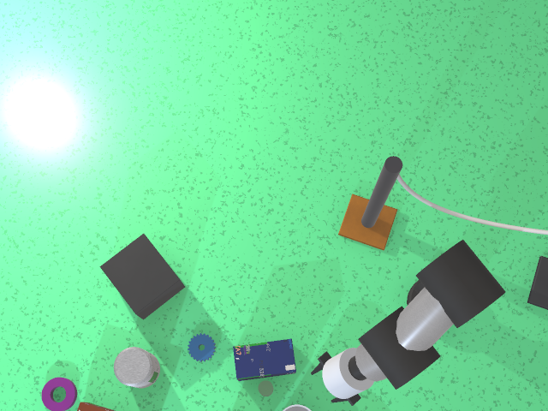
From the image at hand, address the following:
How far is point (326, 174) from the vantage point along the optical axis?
1.69 meters

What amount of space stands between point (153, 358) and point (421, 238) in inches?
24.15

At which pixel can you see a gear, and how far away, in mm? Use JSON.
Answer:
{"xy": [196, 345], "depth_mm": 1579}

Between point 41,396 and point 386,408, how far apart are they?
69.5 centimetres

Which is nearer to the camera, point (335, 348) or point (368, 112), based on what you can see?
point (335, 348)

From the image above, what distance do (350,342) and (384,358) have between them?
0.46 metres

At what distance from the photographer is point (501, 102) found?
1.73 meters

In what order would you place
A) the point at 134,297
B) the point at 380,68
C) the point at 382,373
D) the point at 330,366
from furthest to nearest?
the point at 380,68 → the point at 134,297 → the point at 330,366 → the point at 382,373

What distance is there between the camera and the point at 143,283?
1538 mm

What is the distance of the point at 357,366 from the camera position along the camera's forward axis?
1.22 metres

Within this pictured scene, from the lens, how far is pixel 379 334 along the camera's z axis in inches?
44.72

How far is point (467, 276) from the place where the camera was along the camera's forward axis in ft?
3.45

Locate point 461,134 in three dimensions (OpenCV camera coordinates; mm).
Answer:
(417, -157, 1713)

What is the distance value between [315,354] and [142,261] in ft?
1.32

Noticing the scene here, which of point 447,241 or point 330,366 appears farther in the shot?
point 447,241

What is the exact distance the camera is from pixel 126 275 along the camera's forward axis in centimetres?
154.3

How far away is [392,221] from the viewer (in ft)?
5.40

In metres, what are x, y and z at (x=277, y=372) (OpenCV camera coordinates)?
(0.007, 0.324, 1.502)
